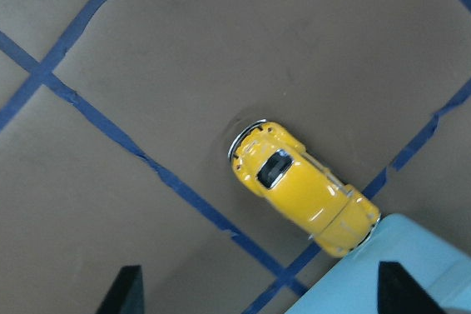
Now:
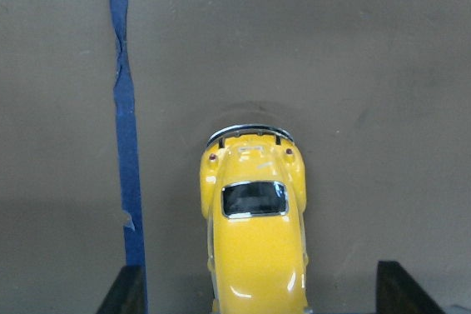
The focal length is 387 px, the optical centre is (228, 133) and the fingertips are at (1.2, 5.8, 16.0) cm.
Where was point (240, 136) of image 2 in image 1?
[241, 143]
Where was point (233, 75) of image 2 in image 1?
[209, 117]
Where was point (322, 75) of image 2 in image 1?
[250, 76]
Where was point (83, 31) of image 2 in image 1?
[122, 169]
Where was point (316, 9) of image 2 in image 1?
[216, 50]
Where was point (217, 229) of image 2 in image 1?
[272, 197]
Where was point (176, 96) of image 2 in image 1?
[192, 154]
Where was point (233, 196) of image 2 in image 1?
[264, 175]
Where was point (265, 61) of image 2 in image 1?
[217, 97]
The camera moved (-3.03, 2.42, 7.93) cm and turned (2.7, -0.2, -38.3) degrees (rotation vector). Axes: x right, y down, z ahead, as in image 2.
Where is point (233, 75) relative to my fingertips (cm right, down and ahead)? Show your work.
Same point in image 1: (209, 117)
Lens distortion: small
Corrected for the turn = (209, 117) rotated by (-2.7, 0.2, 38.3) degrees = (218, 126)
Disparity in y = 126 - 75 = 51 px
Pixels from centre = 126 - 133 = -7 px
Depth = (focal length * move down - pixels from centre * move ahead) / disparity = (387 * 2.42 - (-7) * 7.93) / 51 = (936.54 - (-55.51)) / 51 = 992.05 / 51 = 19.5 cm
Right of the camera = (x - centre x) * depth / focal length = (233 - 228) * 19.5 / 387 = 0.3 cm
Down from the camera = (y - centre y) * depth / focal length = (75 - 133) * 19.5 / 387 = -2.9 cm
Offset = (right, down, depth) - fingertips = (0.3, -2.9, 19.5) - (1.2, 5.8, 16.0) = (-0.9, -8.7, 3.5) cm
Would the fingertips close on that exact spot? no
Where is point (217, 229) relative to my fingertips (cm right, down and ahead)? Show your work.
Same point in image 1: (272, 197)
Lens distortion: small
Corrected for the turn = (272, 197) rotated by (-2.7, 0.2, 38.3) degrees = (218, 229)
Disparity in x = 218 - 217 = 1 px, too small to triangulate
Depth by eye ~ 15.8 cm
Right of the camera = (x - centre x) * depth / focal length = (217 - 228) * 15.8 / 387 = -0.4 cm
Down from the camera = (y - centre y) * depth / focal length = (229 - 133) * 15.8 / 387 = 3.9 cm
Offset = (right, down, depth) - fingertips = (-0.4, 3.9, 15.8) - (1.2, 5.8, 16.0) = (-1.6, -1.9, -0.2) cm
Would the fingertips close on that exact spot? no
